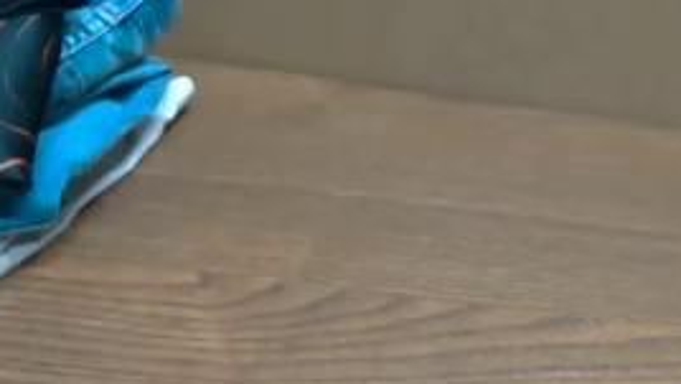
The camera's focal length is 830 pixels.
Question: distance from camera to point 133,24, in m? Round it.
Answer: approx. 0.47 metres

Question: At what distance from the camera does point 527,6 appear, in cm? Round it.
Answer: approx. 58 centimetres

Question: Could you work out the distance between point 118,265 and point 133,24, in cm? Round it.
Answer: approx. 14 centimetres

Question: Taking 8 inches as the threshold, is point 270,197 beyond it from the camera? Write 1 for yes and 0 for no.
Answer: 1

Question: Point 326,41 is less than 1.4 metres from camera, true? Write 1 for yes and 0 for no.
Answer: 1

